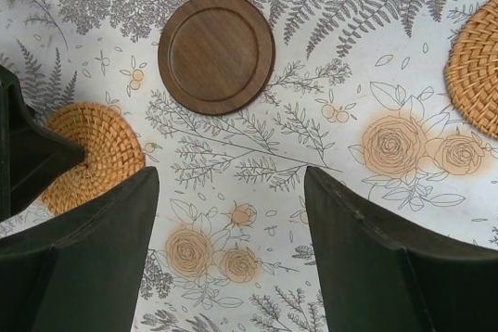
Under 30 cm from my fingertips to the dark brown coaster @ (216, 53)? Yes.
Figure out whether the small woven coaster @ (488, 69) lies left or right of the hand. Right.
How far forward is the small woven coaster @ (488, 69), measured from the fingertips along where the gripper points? 9.0 cm.
